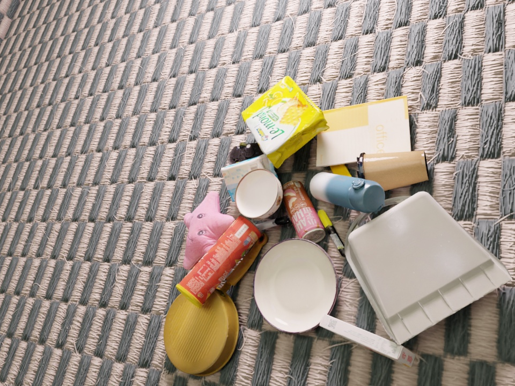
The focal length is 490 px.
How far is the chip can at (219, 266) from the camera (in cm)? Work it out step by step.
Opposite edges: (253, 223), (187, 298)
Physical size across the line of sight ≈ 22.0 cm
Size in the image = √((253 - 187)² + (298 - 223)²) = 100 px
Depth = focal length × physical size / size in the image = 490 × 22.0 / 100 = 107.8 cm
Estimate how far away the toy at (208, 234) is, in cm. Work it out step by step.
Opposite edges: (233, 216), (183, 268)
Physical size across the line of sight ≈ 17.3 cm
Size in the image = √((233 - 183)² + (268 - 216)²) = 72 px
Depth = focal length × physical size / size in the image = 490 × 17.3 / 72 = 117.7 cm
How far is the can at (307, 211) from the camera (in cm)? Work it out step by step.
Opposite edges: (287, 182), (315, 242)
Physical size across the line of sight ≈ 14.7 cm
Size in the image = √((315 - 287)² + (242 - 182)²) = 66 px
Depth = focal length × physical size / size in the image = 490 × 14.7 / 66 = 109.1 cm
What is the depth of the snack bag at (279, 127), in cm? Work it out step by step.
Opposite edges: (261, 151), (318, 106)
Physical size across the line of sight ≈ 16.9 cm
Size in the image = √((318 - 261)² + (151 - 106)²) = 73 px
Depth = focal length × physical size / size in the image = 490 × 16.9 / 73 = 113.4 cm
